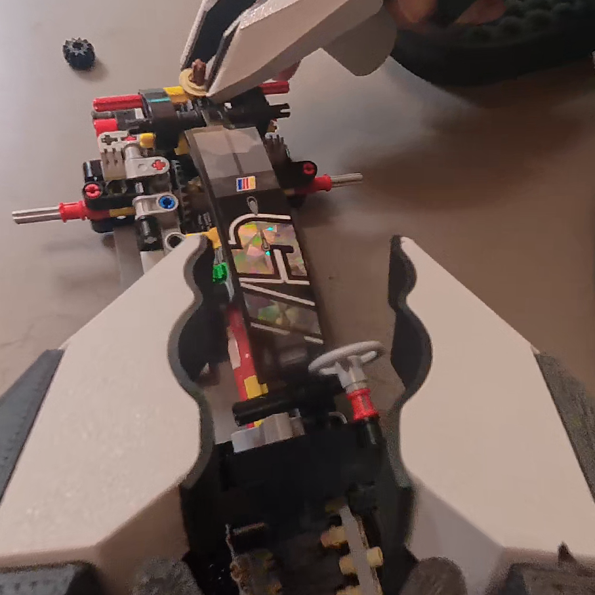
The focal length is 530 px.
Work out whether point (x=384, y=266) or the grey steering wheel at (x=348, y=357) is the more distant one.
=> Point (x=384, y=266)
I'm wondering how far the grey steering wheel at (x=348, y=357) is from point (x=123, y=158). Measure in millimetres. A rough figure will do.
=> 108 mm
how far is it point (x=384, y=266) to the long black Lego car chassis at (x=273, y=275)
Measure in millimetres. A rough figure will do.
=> 88 mm
